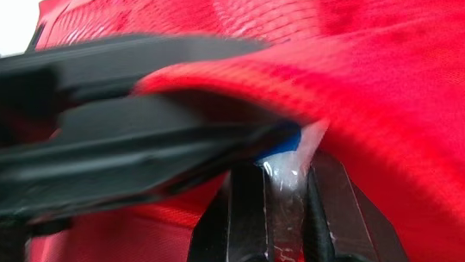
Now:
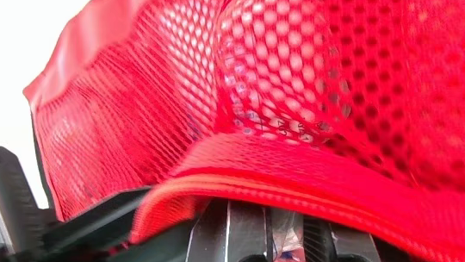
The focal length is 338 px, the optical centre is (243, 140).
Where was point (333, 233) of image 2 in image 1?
on the gripper
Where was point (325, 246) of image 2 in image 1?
on the gripper
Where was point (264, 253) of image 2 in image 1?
on the gripper
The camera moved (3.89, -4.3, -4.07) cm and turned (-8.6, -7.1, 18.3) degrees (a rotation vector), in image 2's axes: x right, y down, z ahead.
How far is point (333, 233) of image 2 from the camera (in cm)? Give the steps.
In image 1: it moves with the camera, so can't triangulate
Estimated depth ≈ 6.3 cm
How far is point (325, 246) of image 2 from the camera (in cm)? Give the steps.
In image 1: it moves with the camera, so can't triangulate
Estimated depth ≈ 6.4 cm
